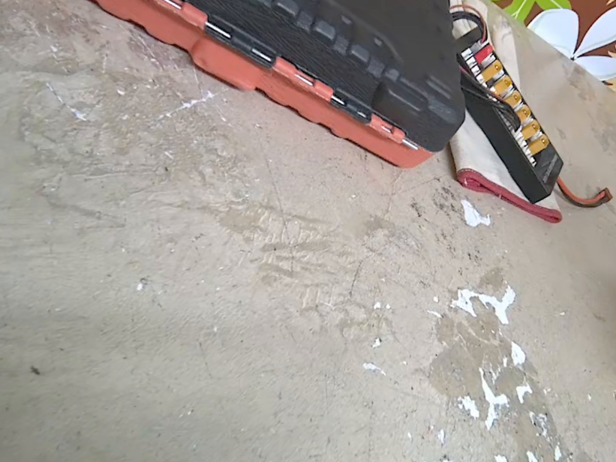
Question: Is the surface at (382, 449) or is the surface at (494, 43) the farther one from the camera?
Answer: the surface at (494, 43)

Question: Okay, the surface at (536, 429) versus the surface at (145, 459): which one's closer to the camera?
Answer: the surface at (145, 459)

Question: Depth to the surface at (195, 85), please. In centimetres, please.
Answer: approx. 27.1 centimeters

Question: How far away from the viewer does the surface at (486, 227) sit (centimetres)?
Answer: approx. 35.3 centimeters

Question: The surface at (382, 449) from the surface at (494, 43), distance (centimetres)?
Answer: approx. 40.8 centimeters

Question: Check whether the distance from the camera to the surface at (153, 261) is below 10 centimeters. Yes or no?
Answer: no

